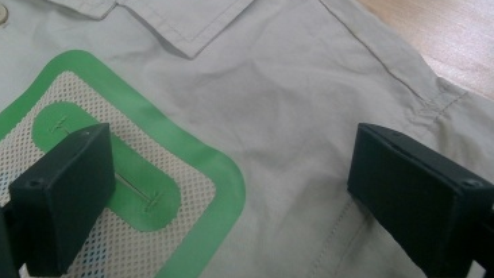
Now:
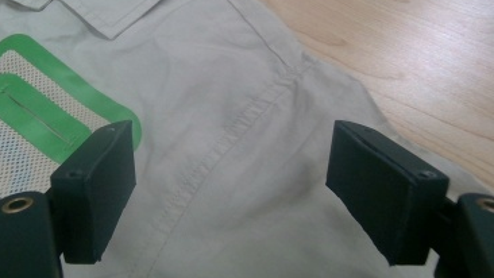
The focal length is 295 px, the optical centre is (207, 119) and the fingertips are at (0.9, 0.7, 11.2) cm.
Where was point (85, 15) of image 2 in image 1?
[158, 27]
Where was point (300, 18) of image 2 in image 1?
[419, 34]
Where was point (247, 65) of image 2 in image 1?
[369, 97]
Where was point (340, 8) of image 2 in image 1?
[467, 22]
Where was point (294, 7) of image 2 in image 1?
[409, 20]
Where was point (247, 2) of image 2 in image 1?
[356, 13]
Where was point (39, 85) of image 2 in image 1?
[106, 119]
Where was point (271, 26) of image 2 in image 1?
[392, 46]
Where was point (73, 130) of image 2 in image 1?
[154, 182]
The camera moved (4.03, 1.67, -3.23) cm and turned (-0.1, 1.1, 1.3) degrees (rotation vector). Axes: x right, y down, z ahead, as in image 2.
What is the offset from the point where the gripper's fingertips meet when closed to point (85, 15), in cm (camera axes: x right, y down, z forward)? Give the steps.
In image 1: (158, 27)
Lens distortion: small
Without the rotation = (158, 27) rotated by (0.1, -1.1, -1.3) degrees = (150, 27)
Disparity in x = 150 - 85 = 65 px
Pixels from centre = 150 - 207 = -57 px
Depth = (focal length · move right - pixels from centre · move ahead) / disparity = (295 · 4.03 - (-57) · (-3.23)) / 65 = (1188.85 - 184.11) / 65 = 1004.74 / 65 = 15.5 cm
Right of the camera = (x - centre x) · depth / focal length = (85 - 207) · 15.5 / 295 = -6.4 cm
Down from the camera = (y - centre y) · depth / focal length = (15 - 119) · 15.5 / 295 = -5.5 cm
Offset = (right, down, depth) - fingertips = (-6.4, -5.5, 15.5) - (0.9, 0.7, 11.2) = (-7.3, -6.2, 4.3) cm
Between the fingers? no
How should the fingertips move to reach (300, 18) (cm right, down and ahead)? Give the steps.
In image 1: (419, 34)
Lens distortion: small
Without the rotation = (419, 34) rotated by (0.1, -1.1, -1.3) degrees = (409, 30)
Disparity in x = 409 - 300 = 109 px
Pixels from centre = 409 - 207 = 202 px
Depth = (focal length · move right - pixels from centre · move ahead) / disparity = (295 · 4.03 - 202 · (-3.23)) / 109 = (1188.85 - (-652.46)) / 109 = 1841.31 / 109 = 16.9 cm
Right of the camera = (x - centre x) · depth / focal length = (300 - 207) · 16.9 / 295 = 5.3 cm
Down from the camera = (y - centre y) · depth / focal length = (18 - 119) · 16.9 / 295 = -5.8 cm
Offset = (right, down, depth) - fingertips = (5.3, -5.8, 16.9) - (0.9, 0.7, 11.2) = (4.4, -6.5, 5.7) cm
Between the fingers? no
